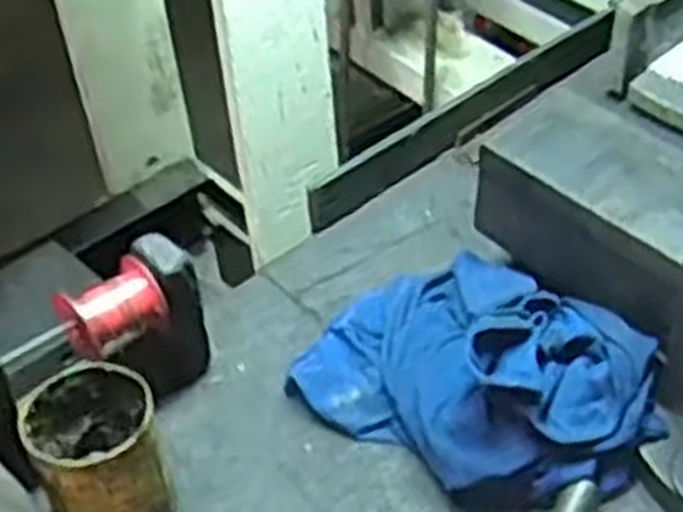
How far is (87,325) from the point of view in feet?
2.400

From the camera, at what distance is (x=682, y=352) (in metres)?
0.731

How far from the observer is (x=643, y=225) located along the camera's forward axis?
735mm

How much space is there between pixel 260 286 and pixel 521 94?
1.080 ft

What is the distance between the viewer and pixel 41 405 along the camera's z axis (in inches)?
28.54

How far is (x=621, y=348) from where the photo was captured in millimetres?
752

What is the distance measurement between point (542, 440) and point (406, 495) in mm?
105

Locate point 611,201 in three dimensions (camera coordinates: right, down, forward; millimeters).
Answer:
(193, -39, 754)

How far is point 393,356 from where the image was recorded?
32.16 inches

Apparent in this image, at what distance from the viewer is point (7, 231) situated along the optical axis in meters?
2.411

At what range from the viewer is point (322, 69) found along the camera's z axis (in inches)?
40.55

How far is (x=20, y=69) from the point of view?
7.512 ft

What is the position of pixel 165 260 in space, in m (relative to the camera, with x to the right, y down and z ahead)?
(-0.114, 0.002, 0.753)

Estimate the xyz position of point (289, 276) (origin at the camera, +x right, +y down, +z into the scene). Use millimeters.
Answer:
(-40, 16, 931)

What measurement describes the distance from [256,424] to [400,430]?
0.110m
